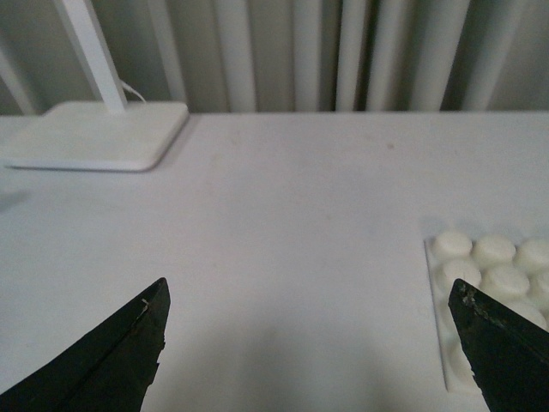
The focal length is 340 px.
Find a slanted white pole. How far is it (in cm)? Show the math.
Pixel: (90, 46)
Edge pixels: (85, 58), (107, 48)
Size in pixels = sqrt((107 - 85)**2 + (58 - 48)**2) = 24 px
Physical size ~ 3.2 cm
Depth = focal length * physical size / size in pixels = 340 * 3.2 / 24 = 45.3 cm
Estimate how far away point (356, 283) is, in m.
0.27
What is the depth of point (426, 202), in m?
0.34
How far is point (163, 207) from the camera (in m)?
0.36
